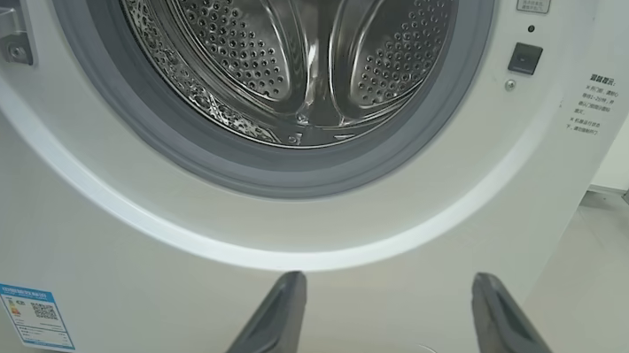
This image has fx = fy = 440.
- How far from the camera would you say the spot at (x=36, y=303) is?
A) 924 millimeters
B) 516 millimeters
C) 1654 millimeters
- B
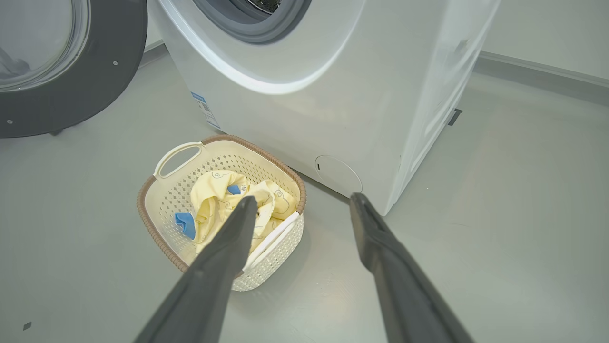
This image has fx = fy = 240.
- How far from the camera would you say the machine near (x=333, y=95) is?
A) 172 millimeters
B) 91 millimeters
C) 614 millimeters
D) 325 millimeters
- D
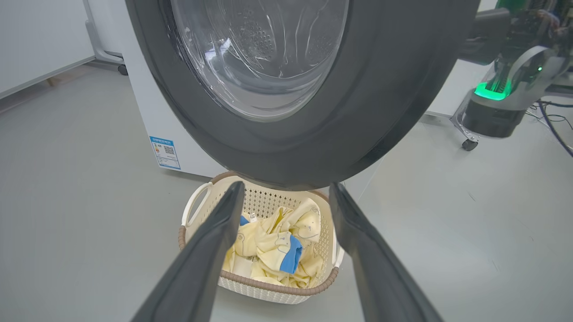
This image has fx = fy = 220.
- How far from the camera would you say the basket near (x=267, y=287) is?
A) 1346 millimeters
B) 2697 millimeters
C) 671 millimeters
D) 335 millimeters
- D
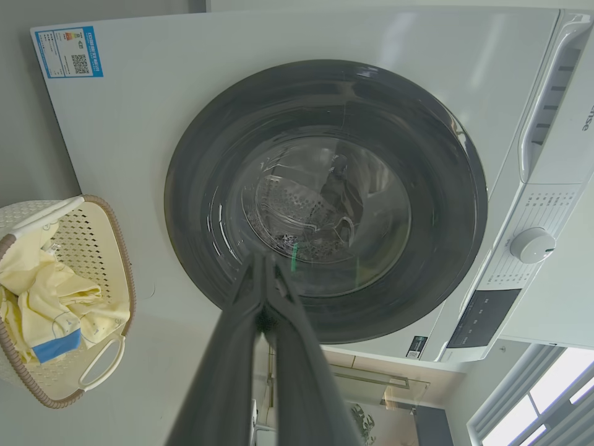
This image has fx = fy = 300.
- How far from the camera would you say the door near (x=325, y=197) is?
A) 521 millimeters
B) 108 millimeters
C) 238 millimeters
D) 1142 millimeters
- A
